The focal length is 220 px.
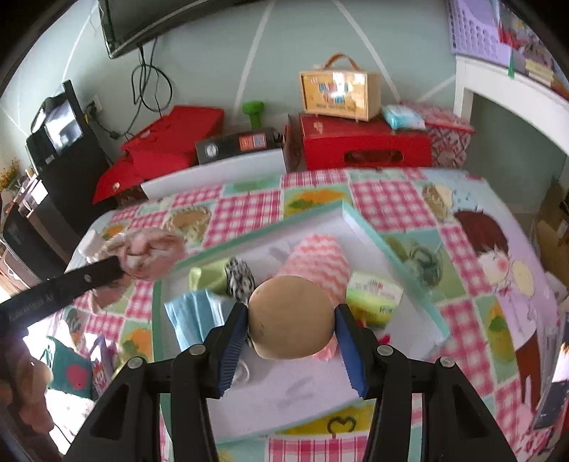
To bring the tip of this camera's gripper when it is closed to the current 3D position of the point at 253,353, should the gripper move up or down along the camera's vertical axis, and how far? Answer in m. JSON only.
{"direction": "down", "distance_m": 0.073}

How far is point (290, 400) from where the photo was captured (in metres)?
0.175

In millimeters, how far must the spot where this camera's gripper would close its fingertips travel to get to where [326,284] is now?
84

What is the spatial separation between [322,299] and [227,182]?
0.442 meters

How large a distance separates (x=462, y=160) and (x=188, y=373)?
2.600 ft

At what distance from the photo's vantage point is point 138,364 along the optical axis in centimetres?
6.3

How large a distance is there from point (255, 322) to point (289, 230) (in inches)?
8.20

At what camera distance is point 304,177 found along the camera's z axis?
404 millimetres

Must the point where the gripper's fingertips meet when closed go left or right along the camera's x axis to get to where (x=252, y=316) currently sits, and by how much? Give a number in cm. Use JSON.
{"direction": "left", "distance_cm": 2.1}

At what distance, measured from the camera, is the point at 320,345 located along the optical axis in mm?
112

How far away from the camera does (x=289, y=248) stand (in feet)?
0.981

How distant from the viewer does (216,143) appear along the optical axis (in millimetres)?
430

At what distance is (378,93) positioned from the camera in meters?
0.450

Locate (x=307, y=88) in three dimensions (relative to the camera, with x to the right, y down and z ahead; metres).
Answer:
(0.054, -0.458, 0.489)

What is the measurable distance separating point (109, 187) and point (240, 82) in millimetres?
567

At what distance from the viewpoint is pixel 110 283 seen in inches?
4.93

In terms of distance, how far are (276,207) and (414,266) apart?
0.236 metres

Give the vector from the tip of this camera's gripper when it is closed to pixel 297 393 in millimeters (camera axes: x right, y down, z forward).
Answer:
(8, 102, 50)

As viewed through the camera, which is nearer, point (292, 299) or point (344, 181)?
point (292, 299)

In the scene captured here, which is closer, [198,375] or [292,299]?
[198,375]

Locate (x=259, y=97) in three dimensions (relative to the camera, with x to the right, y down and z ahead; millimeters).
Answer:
(-97, -507, 587)

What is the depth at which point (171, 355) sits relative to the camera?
8.64 inches

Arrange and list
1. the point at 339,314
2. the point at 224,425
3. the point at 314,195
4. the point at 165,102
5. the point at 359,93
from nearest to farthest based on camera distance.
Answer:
the point at 339,314
the point at 224,425
the point at 314,195
the point at 359,93
the point at 165,102

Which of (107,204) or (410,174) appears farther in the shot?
(107,204)

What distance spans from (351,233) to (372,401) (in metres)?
0.217

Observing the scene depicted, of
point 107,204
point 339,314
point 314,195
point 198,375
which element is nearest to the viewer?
point 198,375

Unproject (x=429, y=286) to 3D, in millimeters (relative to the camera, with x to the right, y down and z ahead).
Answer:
(174, 45, 227)
